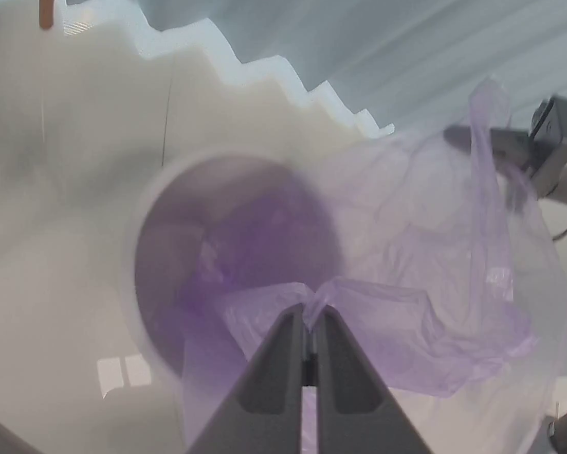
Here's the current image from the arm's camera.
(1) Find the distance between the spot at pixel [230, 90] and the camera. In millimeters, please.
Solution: 547 millimeters from the camera.
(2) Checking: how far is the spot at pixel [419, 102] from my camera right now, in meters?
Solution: Roughly 0.779 meters.
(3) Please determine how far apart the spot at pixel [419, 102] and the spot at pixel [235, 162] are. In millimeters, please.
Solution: 816 millimeters
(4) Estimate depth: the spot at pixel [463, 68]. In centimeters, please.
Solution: It's roughly 59.9 centimeters from the lens.
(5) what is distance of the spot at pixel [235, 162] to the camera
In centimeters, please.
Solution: Around 25.4 centimeters.
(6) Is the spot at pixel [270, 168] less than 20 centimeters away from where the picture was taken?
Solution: No
